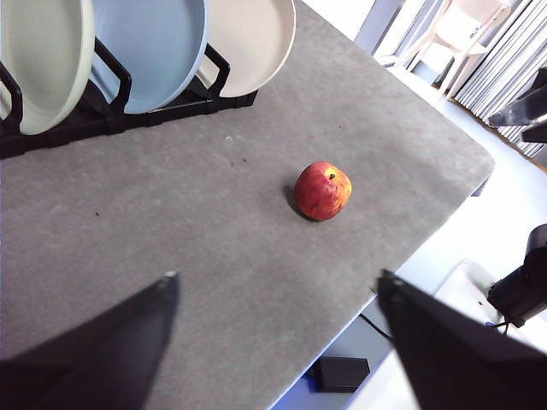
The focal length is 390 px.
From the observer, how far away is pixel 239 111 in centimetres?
62.7

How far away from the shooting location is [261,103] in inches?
26.27

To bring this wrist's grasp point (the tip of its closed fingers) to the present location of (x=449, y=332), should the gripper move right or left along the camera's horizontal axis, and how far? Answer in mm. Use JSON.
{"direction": "right", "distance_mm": 39}

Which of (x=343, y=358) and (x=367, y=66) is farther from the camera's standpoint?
(x=343, y=358)

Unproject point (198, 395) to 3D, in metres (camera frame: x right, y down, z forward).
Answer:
(-0.069, 0.162, 0.331)

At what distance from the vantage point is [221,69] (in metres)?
0.565

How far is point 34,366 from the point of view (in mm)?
68

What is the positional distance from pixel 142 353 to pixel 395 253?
1.609ft

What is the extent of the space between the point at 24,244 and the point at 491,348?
15.46 inches

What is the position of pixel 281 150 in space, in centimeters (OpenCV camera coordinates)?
(0.3, -8.6, 60.2)

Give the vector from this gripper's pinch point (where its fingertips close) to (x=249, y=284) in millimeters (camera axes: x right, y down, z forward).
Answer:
(-32, 58, 289)

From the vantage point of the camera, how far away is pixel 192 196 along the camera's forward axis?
0.471 m

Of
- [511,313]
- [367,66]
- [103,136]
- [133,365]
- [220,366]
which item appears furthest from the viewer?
[367,66]

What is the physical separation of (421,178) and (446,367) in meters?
0.666

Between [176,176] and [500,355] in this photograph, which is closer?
[500,355]

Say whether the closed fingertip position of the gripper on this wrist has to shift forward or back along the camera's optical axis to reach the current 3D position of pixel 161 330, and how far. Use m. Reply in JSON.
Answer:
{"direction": "back", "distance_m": 0.018}

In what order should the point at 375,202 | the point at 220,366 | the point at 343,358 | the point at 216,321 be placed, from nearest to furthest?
the point at 220,366
the point at 216,321
the point at 375,202
the point at 343,358

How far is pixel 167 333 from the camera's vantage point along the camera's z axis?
0.121 m

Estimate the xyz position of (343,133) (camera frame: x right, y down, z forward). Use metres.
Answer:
(0.115, -0.132, 0.708)

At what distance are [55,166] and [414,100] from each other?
2.587ft

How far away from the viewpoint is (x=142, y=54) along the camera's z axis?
50.6 centimetres

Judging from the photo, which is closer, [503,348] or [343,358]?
[503,348]

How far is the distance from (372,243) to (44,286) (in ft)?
1.284

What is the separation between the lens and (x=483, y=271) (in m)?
0.588

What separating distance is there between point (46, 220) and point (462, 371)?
1.310 feet

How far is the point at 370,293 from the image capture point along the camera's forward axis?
0.482 m

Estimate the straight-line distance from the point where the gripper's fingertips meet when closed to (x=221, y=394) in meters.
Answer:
0.253
